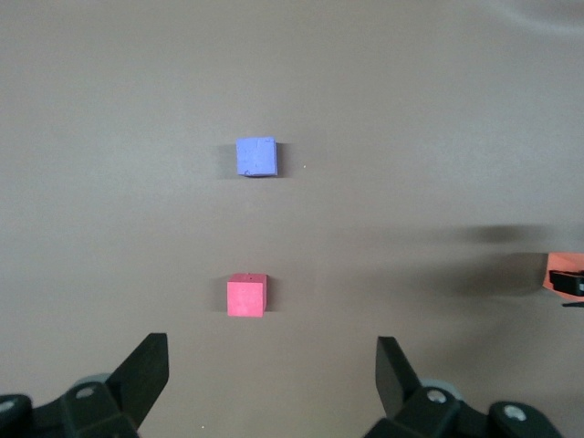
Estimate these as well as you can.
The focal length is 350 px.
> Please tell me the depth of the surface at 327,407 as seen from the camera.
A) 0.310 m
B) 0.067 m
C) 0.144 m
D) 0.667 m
D
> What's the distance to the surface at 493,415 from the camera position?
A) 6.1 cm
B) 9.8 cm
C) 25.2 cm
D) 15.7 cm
B
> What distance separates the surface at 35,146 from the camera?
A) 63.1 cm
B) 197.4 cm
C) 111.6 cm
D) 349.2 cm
A
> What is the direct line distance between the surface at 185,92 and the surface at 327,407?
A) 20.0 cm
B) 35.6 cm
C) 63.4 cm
C
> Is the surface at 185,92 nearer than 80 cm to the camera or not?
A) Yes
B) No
A
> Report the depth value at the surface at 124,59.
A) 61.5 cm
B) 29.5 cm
A
